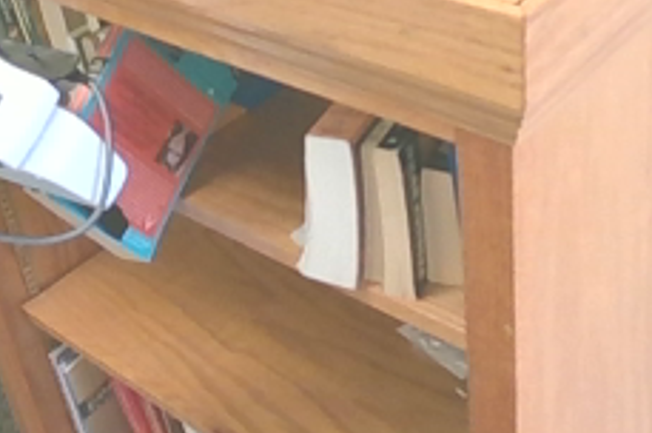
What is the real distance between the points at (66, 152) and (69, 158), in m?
0.004
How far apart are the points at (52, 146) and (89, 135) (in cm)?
2.8
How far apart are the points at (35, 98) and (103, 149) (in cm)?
6.3
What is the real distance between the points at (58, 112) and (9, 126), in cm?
3.8
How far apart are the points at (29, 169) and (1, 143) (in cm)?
2.8
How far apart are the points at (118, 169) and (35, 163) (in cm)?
6.4
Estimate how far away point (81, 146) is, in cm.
76.9
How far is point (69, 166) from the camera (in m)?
0.764
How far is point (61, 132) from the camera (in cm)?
76.3
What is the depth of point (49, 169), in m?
0.756
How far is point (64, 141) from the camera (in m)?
0.762
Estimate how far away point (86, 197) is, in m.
0.776
